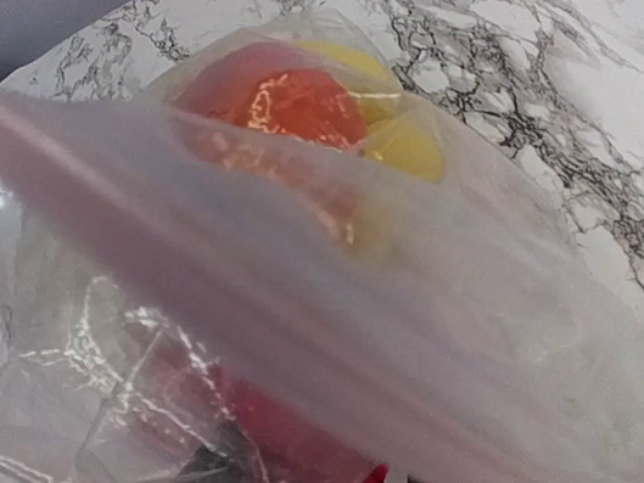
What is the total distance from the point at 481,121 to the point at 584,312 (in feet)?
0.390

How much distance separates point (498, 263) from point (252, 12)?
0.884 feet

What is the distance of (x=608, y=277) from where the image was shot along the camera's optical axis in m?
0.171

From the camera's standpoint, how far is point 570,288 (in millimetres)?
168

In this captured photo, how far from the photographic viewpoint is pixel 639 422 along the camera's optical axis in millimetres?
139

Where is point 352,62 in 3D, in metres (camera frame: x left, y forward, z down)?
(-0.017, 0.211, -0.096)

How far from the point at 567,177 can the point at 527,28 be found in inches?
5.14

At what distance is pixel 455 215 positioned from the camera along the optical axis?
0.583 ft

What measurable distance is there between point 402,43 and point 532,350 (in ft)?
0.684

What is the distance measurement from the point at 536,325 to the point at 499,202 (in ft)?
0.197

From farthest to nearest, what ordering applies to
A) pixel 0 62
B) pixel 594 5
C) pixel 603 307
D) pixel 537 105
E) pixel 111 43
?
pixel 0 62 → pixel 111 43 → pixel 594 5 → pixel 537 105 → pixel 603 307

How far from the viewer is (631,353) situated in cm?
15.2

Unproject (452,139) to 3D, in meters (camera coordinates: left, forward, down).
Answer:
(-0.067, 0.204, -0.052)

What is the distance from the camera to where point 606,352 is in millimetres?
154

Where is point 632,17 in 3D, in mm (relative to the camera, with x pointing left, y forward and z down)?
(-258, 246, -181)

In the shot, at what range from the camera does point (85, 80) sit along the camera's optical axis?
1.005 ft

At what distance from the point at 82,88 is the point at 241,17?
149mm

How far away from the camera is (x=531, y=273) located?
0.556 feet

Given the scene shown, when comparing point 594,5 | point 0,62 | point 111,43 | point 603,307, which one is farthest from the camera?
point 0,62

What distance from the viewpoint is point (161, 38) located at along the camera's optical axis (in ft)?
1.019

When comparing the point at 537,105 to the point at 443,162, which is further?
the point at 537,105

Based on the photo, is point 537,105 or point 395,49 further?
point 395,49

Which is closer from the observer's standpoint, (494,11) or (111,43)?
(494,11)
